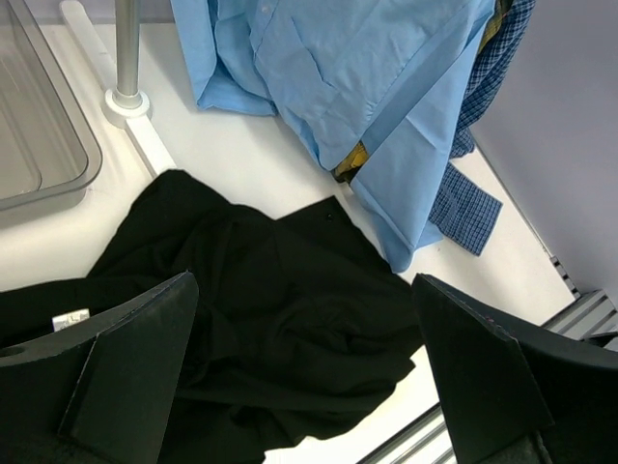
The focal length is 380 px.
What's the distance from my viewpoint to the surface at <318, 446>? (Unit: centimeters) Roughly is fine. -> About 43cm.
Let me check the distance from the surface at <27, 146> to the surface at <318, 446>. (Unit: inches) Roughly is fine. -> About 20in.
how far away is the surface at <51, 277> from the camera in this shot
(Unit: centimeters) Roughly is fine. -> About 40cm.
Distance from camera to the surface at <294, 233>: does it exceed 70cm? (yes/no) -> No.
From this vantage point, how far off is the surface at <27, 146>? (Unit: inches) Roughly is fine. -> About 18in.
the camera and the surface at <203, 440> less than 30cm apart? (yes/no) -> No.
